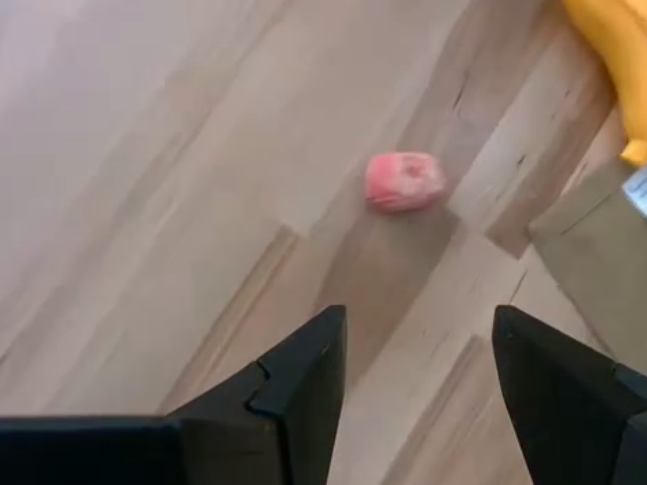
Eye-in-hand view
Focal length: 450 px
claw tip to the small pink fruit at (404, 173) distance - 8.8 cm
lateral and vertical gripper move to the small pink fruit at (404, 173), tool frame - 0.4 cm left and 2.3 cm up
